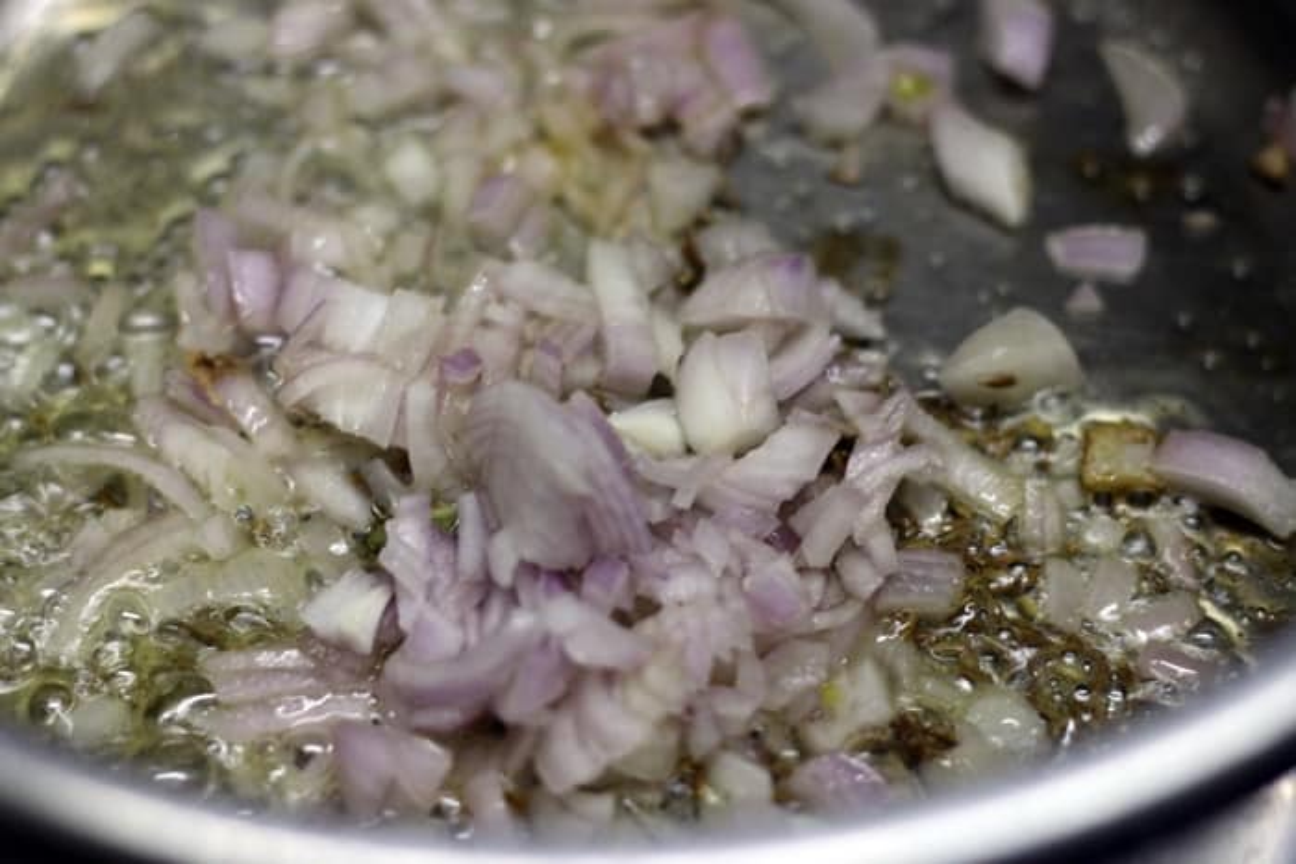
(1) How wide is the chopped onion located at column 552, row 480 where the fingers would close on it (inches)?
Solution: My estimate is 0.6 inches.
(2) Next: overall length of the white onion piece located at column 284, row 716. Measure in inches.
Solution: About 0.7 inches, I think.
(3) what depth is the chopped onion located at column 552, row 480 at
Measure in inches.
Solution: 9.0 inches.
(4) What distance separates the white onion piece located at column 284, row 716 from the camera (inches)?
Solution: Depth: 9.0 inches.
